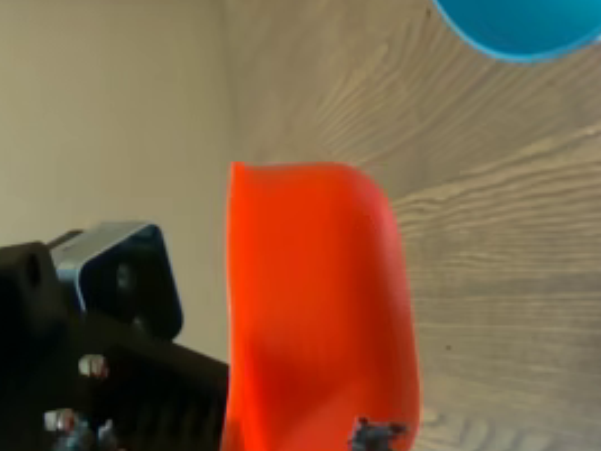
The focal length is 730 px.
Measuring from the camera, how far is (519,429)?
457 millimetres

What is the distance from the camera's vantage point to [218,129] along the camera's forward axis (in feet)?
3.268

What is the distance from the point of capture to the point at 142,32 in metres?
0.949

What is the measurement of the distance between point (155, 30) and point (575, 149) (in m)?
0.699

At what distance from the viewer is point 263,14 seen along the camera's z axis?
84.5cm

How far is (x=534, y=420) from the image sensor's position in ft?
1.448

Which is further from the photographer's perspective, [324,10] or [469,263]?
[324,10]

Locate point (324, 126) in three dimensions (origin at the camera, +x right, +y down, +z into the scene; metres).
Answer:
(0.021, -0.095, 0.706)

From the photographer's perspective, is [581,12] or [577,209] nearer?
[581,12]

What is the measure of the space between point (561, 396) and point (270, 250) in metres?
0.346

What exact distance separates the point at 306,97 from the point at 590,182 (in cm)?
40.8

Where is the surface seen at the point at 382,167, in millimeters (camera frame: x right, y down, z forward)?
(65, -47, 593)

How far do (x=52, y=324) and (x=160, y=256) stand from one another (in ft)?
0.212

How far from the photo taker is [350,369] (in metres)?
0.115

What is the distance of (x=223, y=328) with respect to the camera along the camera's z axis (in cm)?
99.1

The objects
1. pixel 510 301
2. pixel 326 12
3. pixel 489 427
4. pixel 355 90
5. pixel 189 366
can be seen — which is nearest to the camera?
pixel 189 366

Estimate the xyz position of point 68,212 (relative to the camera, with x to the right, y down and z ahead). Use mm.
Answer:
(-299, -17, 915)

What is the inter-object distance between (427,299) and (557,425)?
146 millimetres

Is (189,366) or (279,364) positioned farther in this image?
(189,366)

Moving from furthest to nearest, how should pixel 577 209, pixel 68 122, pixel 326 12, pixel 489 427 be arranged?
pixel 68 122, pixel 326 12, pixel 489 427, pixel 577 209

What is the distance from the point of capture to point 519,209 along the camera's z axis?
0.434m

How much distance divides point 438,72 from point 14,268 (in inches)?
15.36

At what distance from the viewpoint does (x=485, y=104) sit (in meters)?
0.454
